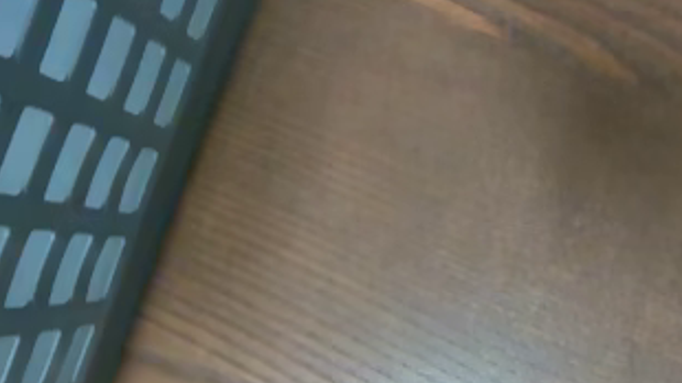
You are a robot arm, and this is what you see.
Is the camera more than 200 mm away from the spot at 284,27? yes
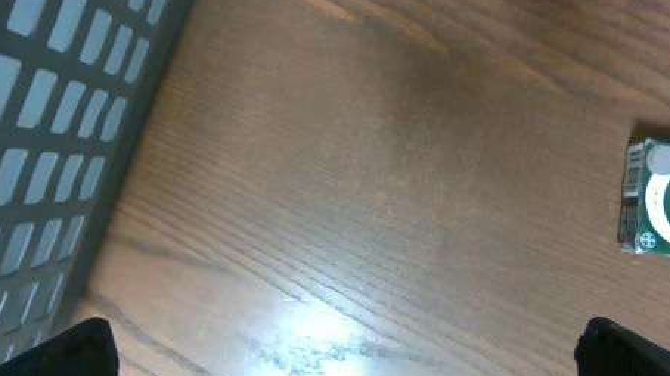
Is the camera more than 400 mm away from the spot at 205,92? no
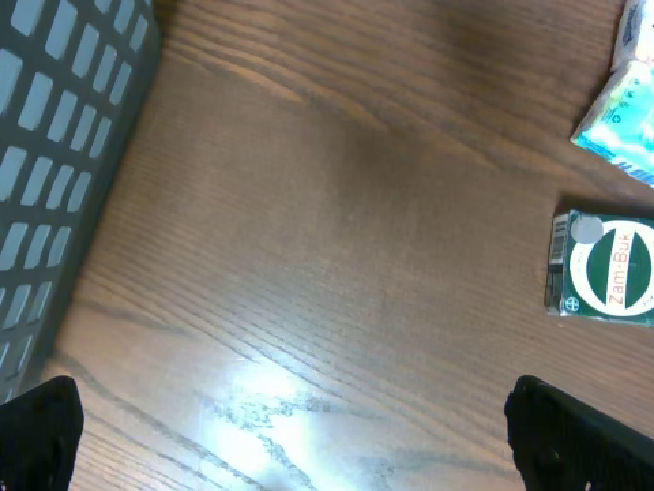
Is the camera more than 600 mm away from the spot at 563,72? no
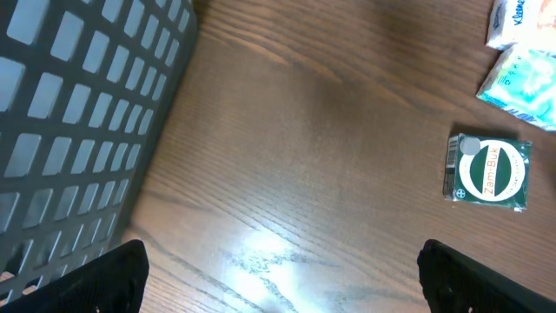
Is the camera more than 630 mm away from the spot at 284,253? no
